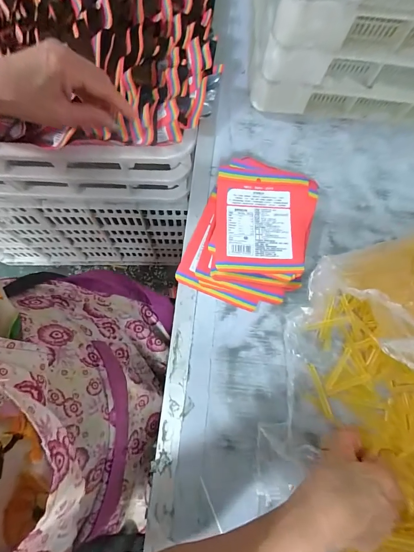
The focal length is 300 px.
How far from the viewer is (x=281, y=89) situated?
40.0 cm

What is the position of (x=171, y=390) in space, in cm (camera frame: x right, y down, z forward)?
(-4.1, 13.1, 34.2)

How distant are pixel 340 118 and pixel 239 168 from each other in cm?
19.0

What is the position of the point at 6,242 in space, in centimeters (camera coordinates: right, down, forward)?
(-56.1, -9.5, 83.5)

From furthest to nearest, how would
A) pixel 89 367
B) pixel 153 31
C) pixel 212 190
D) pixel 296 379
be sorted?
pixel 153 31 > pixel 212 190 > pixel 296 379 > pixel 89 367

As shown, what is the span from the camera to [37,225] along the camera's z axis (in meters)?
0.741

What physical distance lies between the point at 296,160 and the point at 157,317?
30.3cm

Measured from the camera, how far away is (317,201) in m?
0.399

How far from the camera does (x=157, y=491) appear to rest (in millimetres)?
319

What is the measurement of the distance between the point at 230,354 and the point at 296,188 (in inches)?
9.12

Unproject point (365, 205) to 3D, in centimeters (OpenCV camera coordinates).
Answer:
(22.2, -9.9, 41.8)

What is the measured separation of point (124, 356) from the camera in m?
0.369

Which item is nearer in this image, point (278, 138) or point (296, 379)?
point (296, 379)

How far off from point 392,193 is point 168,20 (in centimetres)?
42.3

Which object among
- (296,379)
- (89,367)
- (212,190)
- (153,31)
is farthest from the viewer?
(153,31)

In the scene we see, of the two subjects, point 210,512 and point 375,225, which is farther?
point 375,225

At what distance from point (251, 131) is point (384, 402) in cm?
39.3

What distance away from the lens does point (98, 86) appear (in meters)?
0.297

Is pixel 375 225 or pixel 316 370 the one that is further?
pixel 375 225

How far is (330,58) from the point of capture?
359mm

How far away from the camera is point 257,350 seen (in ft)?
1.181

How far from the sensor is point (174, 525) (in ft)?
1.011

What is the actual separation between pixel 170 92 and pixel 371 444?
52.0cm
